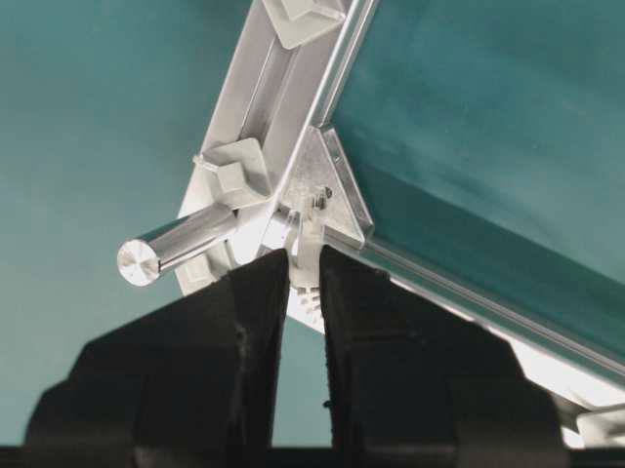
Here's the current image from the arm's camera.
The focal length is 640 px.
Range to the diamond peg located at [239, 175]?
0.193 metres
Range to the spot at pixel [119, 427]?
0.068 metres
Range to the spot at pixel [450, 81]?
0.204 metres
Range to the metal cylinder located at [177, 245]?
0.164 metres
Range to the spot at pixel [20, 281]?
0.276 metres
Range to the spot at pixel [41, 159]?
0.259 metres
